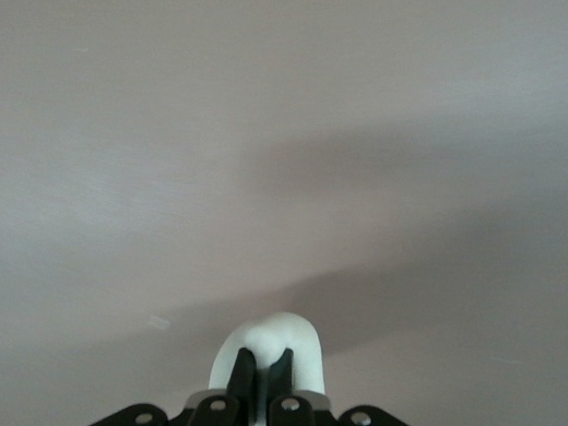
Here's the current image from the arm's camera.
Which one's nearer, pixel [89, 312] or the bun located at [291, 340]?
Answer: The bun located at [291, 340]
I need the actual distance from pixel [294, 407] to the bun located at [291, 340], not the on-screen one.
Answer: 4.9cm
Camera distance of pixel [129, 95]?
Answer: 21.5cm
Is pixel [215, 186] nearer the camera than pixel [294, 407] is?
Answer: Nope
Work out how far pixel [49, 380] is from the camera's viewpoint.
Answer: 22.5cm
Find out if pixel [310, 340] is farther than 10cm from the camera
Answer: Yep
